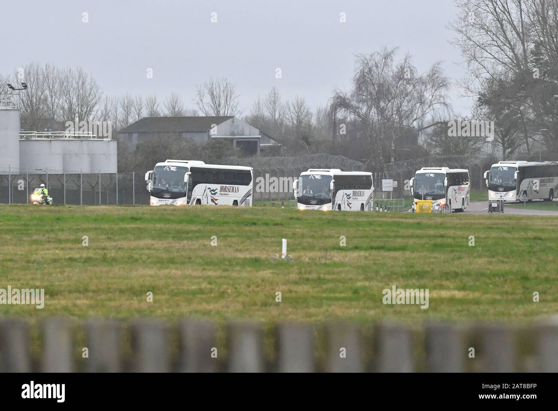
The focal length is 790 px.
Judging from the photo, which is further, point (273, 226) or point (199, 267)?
point (273, 226)

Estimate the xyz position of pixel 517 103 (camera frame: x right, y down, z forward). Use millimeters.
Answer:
(18216, -7741, 60219)

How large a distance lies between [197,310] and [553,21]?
182 feet

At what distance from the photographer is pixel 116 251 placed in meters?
16.4

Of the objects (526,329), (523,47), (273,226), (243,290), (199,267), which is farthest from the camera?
(523,47)

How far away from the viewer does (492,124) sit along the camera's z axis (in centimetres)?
7231

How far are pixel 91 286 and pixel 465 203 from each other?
160ft

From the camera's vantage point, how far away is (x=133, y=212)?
25.0 metres

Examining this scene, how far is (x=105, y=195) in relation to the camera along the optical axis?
5559 centimetres

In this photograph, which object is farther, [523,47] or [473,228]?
[523,47]

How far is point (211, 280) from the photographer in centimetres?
1308

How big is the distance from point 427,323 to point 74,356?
3.90 metres

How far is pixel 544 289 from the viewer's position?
1259cm

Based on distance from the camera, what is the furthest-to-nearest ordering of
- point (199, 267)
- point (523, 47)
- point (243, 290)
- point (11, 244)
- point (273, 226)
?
1. point (523, 47)
2. point (273, 226)
3. point (11, 244)
4. point (199, 267)
5. point (243, 290)

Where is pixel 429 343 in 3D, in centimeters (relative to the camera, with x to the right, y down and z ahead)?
(160, 146, 839)

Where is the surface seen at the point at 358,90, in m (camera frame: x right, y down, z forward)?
(7.08, -10.26, 70.56)

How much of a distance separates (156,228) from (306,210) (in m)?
9.98

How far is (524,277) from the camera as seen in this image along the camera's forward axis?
13.8m

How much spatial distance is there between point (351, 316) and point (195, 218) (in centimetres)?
1401

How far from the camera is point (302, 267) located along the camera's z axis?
14.5m

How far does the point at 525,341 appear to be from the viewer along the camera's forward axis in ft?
27.5

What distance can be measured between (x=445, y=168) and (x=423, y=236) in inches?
1474
